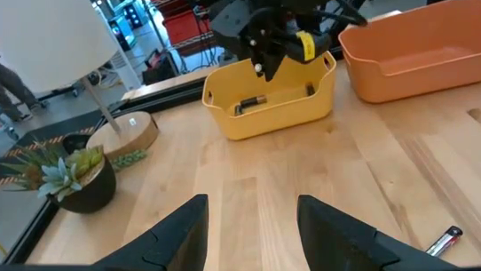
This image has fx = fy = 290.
To center on the red-and-silver battery at (445, 242), the arm must translate right.
Projected onto the approach axis, the distance from the fingertips to the red-and-silver battery at (445, 242) comes to 11.5 centimetres.
